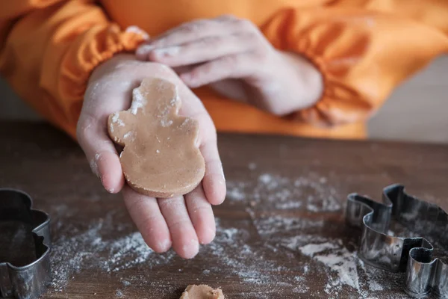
Question: Estimate the distance from the camera to the raw cookie dough shape seen at column 158, row 142. Give it in cm. Use a full sentence.
Answer: The picture puts the raw cookie dough shape seen at column 158, row 142 at a depth of 47.2 centimeters.

Question: Which is further off, the point at column 116, row 110 or the point at column 99, row 1? Use a full sentence.
Answer: Between the point at column 116, row 110 and the point at column 99, row 1, the greater distance from the camera belongs to the point at column 99, row 1.

Question: Distance from camera to the point at column 169, row 51: does it exceed 32 centimeters? Return a boolean.
Answer: true

Question: distance the point at column 116, row 110 and the raw cookie dough shape seen at column 158, row 142
Give it in cm. Use a full sentence.
Answer: The 3D distance between the point at column 116, row 110 and the raw cookie dough shape seen at column 158, row 142 comes to 3.9 centimeters.

Question: the point at column 145, row 221 further than 80 centimeters from cam
Return a boolean.
Answer: false

Question: Give the 3D distance separating the point at column 99, row 1 and the point at column 169, row 51. Give it in cm. Use a full sentence.
Answer: The point at column 99, row 1 and the point at column 169, row 51 are 13.0 centimeters apart.

